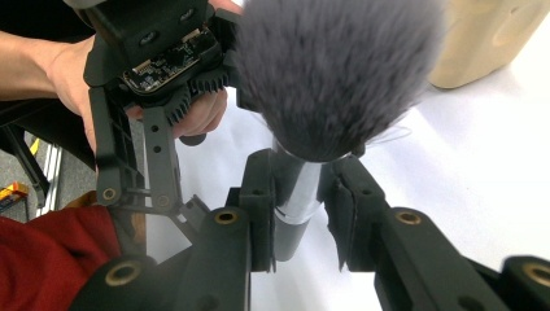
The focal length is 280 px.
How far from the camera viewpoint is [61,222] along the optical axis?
34.4 centimetres

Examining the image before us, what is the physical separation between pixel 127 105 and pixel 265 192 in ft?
0.339

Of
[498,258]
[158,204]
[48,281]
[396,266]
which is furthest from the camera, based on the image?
[48,281]

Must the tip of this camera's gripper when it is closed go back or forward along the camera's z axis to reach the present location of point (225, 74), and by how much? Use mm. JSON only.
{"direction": "forward", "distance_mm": 43}

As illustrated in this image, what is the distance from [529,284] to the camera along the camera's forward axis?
49 millimetres

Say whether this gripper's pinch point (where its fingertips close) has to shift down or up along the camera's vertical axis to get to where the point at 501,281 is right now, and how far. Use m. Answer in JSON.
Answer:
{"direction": "down", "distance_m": 0.018}

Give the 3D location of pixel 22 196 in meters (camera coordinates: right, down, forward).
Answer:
(-1.062, 0.176, 1.181)

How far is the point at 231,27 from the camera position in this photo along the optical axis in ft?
0.501

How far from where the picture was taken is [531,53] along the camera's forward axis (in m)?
0.260

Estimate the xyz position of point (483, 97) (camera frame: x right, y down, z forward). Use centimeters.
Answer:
(18.7, -5.1, 25.0)

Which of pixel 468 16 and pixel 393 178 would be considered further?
pixel 393 178

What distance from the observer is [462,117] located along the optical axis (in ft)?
0.808

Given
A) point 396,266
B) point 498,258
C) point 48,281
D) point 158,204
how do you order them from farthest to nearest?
point 48,281
point 498,258
point 158,204
point 396,266

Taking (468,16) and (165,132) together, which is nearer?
(165,132)

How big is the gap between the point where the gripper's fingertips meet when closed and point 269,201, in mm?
39

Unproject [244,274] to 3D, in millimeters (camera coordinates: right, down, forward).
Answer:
(-5, 21, 50)

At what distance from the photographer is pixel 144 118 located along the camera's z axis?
138mm

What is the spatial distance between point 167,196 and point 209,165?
0.517 feet

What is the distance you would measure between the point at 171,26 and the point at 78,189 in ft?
4.348

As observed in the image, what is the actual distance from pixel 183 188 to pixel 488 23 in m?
0.281

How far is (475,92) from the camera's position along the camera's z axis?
25.4 cm

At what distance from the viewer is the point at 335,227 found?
0.090 m

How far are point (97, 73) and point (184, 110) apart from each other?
4.4cm

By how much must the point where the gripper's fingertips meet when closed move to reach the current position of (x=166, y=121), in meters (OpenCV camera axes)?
(-0.063, -0.023, 0.028)

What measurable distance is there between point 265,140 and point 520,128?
0.218 m

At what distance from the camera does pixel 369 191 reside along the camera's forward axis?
77 millimetres

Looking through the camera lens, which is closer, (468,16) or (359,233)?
(359,233)
